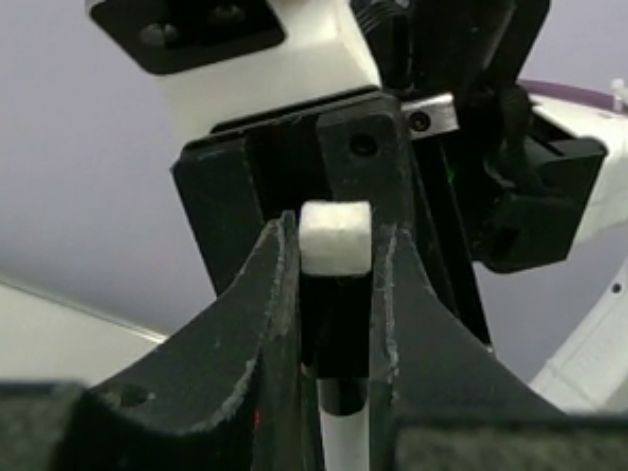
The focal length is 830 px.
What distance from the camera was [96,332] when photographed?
0.82 m

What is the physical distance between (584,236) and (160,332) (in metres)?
0.60

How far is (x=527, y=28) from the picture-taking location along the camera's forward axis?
0.994ft

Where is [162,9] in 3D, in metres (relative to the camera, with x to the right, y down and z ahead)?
(-0.036, -0.054, 0.197)

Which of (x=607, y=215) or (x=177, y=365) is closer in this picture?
(x=177, y=365)

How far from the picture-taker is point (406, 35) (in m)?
0.28

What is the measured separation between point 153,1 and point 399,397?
0.469ft

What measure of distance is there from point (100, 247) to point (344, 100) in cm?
68.8

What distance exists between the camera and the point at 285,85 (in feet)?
0.73

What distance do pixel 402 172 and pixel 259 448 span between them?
131mm

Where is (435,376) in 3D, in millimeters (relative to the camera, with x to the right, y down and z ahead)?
(12, 14, 84)

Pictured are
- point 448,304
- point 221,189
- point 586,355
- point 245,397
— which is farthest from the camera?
point 586,355

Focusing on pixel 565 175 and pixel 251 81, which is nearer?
pixel 251 81

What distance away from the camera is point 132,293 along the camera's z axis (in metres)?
0.89

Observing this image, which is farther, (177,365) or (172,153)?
(172,153)

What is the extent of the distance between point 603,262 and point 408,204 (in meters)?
0.66

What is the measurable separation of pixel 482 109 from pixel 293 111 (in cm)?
11.3

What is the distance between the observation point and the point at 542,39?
2.400ft

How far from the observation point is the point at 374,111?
0.20 meters

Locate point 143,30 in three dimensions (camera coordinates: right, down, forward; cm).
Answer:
(-4.2, -5.1, 20.4)

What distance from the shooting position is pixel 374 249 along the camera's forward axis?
0.13m

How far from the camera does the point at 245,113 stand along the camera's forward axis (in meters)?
0.23

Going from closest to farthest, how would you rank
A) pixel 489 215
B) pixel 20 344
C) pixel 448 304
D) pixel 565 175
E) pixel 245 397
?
pixel 245 397 < pixel 448 304 < pixel 489 215 < pixel 565 175 < pixel 20 344
